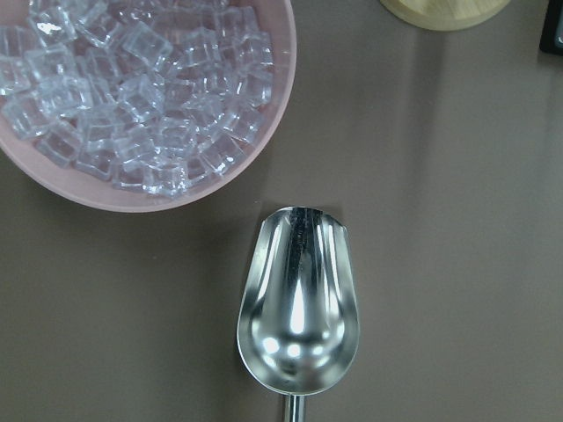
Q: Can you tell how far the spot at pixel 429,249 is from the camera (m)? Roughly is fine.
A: 0.36 meters
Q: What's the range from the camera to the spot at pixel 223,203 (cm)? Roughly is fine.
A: 35 centimeters
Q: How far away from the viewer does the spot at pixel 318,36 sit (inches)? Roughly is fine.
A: 13 inches
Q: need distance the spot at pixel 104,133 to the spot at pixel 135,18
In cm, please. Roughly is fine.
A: 9 centimeters
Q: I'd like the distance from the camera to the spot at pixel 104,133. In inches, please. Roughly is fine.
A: 11 inches
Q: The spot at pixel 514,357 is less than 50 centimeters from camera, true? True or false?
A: True
